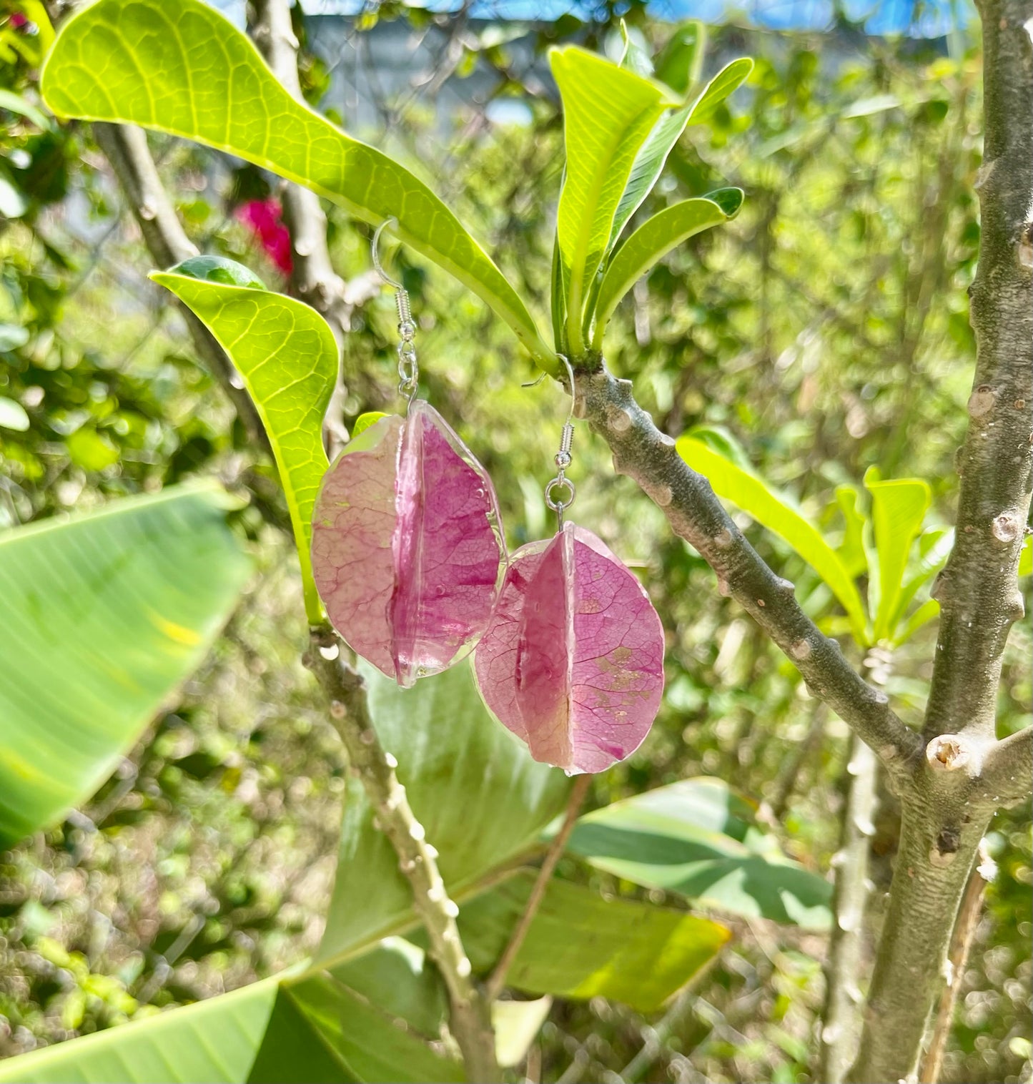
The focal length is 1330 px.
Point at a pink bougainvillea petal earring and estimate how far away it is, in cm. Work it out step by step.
Location: (407, 535)
Edge pixels: (390, 219), (409, 684)
Size in the image = √((409 - 390)² + (684 - 219)²) = 465 px
Physical size ≈ 7.3 cm
Distance from the camera = focal length × physical size / size in the image = 1330 × 7.3 / 465 = 20.9 cm
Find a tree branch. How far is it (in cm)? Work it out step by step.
Location: (739, 564)
Edge pixels: (577, 372), (905, 772)
Size in the image = √((905 - 577)² + (772 - 372)²) = 517 px
Physical size ≈ 8.6 cm
Distance from the camera = focal length × physical size / size in the image = 1330 × 8.6 / 517 = 22.1 cm
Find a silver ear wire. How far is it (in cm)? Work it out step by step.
Location: (402, 322)
Edge pixels: (382, 222), (411, 402)
Size in the image = √((411 - 382)² + (402 - 222)²) = 182 px
Physical size ≈ 3.0 cm
Distance from the camera = focal length × physical size / size in the image = 1330 × 3.0 / 182 = 21.9 cm
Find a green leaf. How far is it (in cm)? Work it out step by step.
Location: (271, 377)
Edge pixels: (229, 260), (320, 618)
Size in the image = √((320 - 229)² + (618 - 260)²) = 369 px
Physical size ≈ 5.9 cm
Distance from the camera = focal length × physical size / size in the image = 1330 × 5.9 / 369 = 21.3 cm
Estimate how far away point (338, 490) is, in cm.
20.6
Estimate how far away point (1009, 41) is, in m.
0.227
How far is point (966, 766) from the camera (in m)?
0.222
